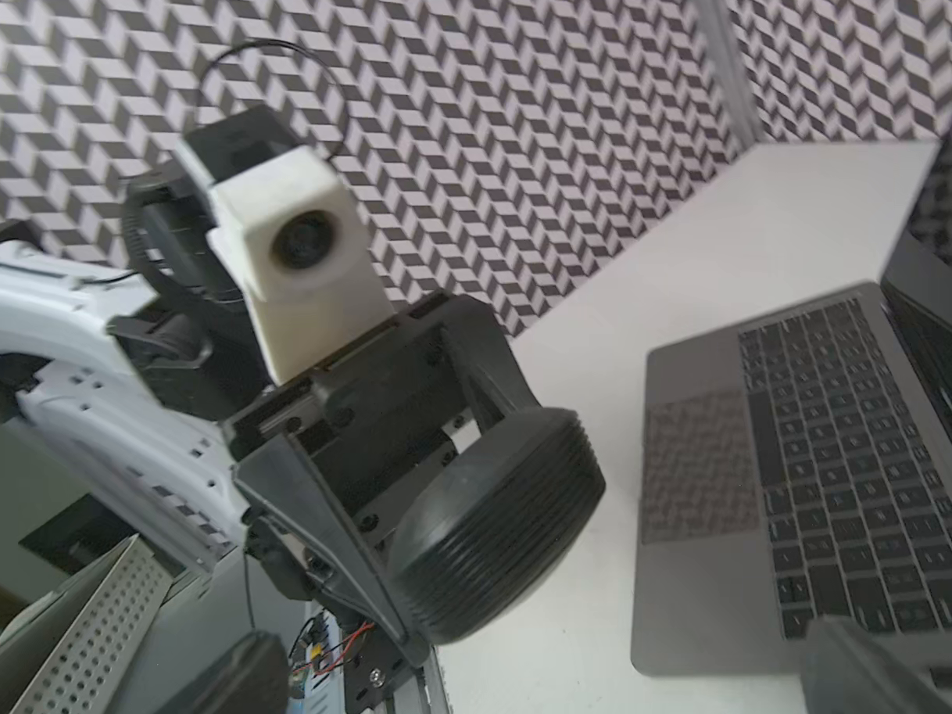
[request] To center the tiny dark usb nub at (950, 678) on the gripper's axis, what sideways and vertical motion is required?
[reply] 207 millimeters right, 147 millimeters down
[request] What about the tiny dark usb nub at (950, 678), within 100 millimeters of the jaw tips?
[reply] nope
